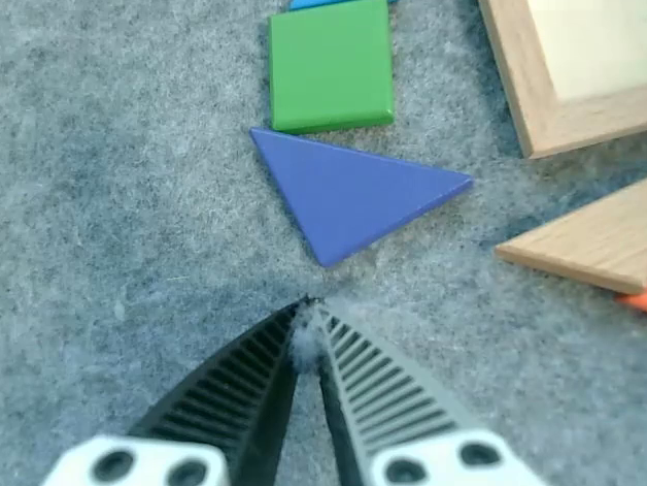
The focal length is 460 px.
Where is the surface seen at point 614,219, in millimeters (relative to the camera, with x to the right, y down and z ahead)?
(70, -6, 113)

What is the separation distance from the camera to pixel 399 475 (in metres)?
0.073

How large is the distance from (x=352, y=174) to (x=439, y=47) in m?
0.045

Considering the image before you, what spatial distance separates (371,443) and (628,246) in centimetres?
7.7

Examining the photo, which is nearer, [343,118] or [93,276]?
[343,118]

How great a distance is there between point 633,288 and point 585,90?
51mm

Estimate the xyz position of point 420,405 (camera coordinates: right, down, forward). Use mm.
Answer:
(18, 30, 87)

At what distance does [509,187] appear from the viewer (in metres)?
0.127

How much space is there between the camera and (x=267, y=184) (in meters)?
0.140

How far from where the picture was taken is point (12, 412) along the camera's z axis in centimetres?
15.0

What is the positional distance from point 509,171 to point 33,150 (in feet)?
0.498

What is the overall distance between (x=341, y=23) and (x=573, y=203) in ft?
0.262

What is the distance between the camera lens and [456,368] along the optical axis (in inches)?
4.95

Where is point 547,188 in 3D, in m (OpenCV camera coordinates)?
(0.060, -0.015, 0.125)

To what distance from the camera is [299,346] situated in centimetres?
11.5

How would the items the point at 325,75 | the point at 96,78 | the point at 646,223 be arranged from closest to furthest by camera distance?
1. the point at 646,223
2. the point at 325,75
3. the point at 96,78

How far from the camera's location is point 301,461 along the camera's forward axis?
13.2 cm

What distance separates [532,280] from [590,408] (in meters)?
0.035

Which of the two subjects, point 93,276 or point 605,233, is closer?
point 605,233

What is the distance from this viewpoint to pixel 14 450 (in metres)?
0.149

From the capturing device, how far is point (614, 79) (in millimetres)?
121

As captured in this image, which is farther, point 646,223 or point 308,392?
point 308,392

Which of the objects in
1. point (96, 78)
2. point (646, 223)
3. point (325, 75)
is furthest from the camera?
point (96, 78)
